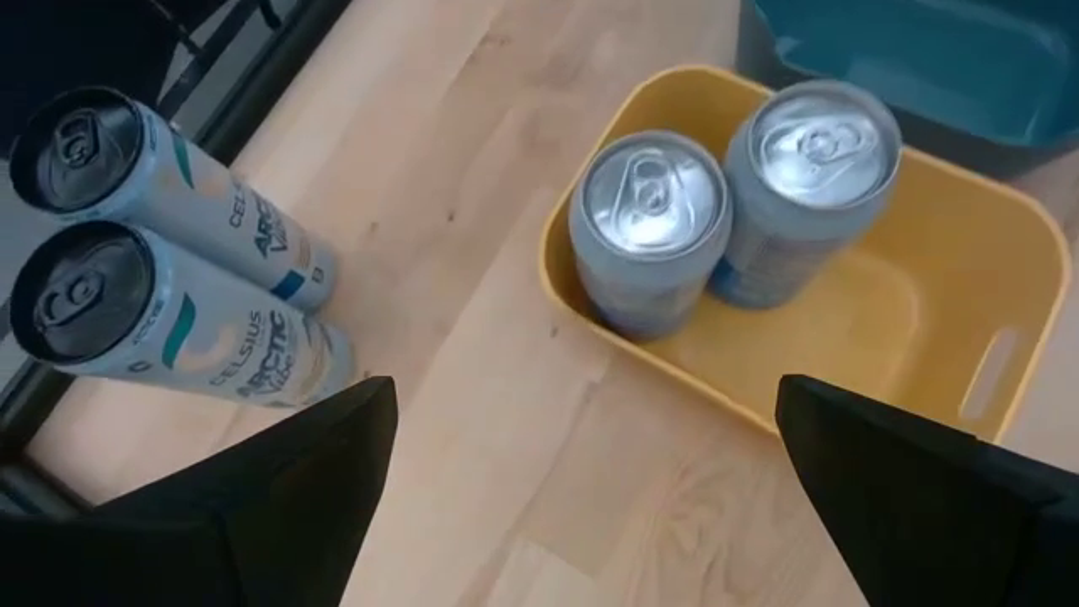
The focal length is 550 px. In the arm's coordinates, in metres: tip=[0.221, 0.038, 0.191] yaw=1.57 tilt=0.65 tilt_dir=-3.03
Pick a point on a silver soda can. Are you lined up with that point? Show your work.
Silver soda can: at (649, 211)
Spot straight below the gripper: (596, 452)
Offset right in the picture ≈ 0.023 m
Offset up in the picture ≈ 0.081 m
Picture right, in the arm's axes = (cos(yaw), sin(yaw)) = (cos(1.57), sin(1.57)) = (0.001, 1.000)
Picture up, in the arm's axes = (-sin(yaw), cos(yaw)) = (-1.000, 0.001)
Move = offset right · picture right + offset up · picture up = 0.023 · (0.001, 1.000) + 0.081 · (-1.000, 0.001) = (-0.081, 0.023) m
Goal = tip + move = (0.221, 0.038) + (-0.081, 0.023) = (0.140, 0.061) m
Length of the move = √((-0.081)² + 0.023²) = 0.084 m
Lined up (within 0.02 m)? 0.084 ≥ 0.02, so no
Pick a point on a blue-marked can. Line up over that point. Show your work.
Blue-marked can: at (132, 312)
Spot straight below the gripper: (596, 452)
Offset right in the picture ≈ -0.157 m
Offset up in the picture ≈ 0.040 m
Picture right, in the arm's axes = (cos(yaw), sin(yaw)) = (cos(1.57), sin(1.57)) = (0.001, 1.000)
Picture up, in the arm's axes = (-sin(yaw), cos(yaw)) = (-1.000, 0.001)
Move = offset right · picture right + offset up · picture up = -0.157 · (0.001, 1.000) + 0.040 · (-1.000, 0.001) = (-0.040, -0.157) m
Goal = tip + move = (0.221, 0.038) + (-0.040, -0.157) = (0.181, -0.119) m
Length of the move = √((-0.040)² + (-0.157)²) = 0.162 m
Lined up to begin with (within 0.02 m)? 0.162 ≥ 0.02, so no
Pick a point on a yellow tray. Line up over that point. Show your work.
Yellow tray: at (916, 326)
Spot straight below the gripper: (596, 452)
Offset right in the picture ≈ 0.180 m
Offset up in the picture ≈ 0.065 m
Picture right, in the arm's axes = (cos(yaw), sin(yaw)) = (cos(1.57), sin(1.57)) = (0.001, 1.000)
Picture up, in the arm's axes = (-sin(yaw), cos(yaw)) = (-1.000, 0.001)
Move = offset right · picture right + offset up · picture up = 0.180 · (0.001, 1.000) + 0.065 · (-1.000, 0.001) = (-0.065, 0.180) m
Goal = tip + move = (0.221, 0.038) + (-0.065, 0.180) = (0.156, 0.218) m
Length of the move = √((-0.065)² + 0.180²) = 0.191 m
Lined up to begin with (within 0.02 m)? 0.191 ≥ 0.02, so no
